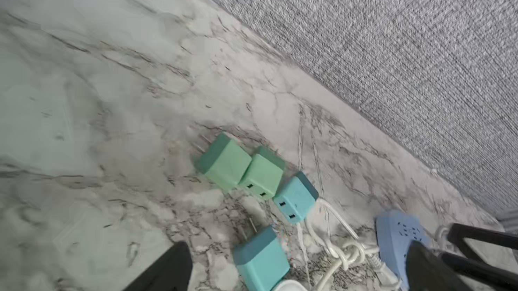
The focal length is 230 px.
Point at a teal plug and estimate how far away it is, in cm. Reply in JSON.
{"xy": [259, 257], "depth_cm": 21.7}
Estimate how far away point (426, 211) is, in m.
0.476
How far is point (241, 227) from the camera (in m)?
0.244
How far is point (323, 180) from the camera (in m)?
0.343
